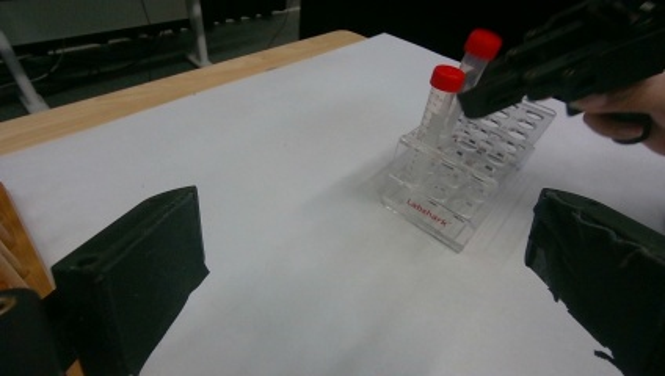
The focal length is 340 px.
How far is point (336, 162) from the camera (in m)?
0.346
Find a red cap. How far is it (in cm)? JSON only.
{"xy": [483, 41], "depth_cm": 22.4}
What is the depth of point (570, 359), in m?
0.219
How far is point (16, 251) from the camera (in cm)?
21.7
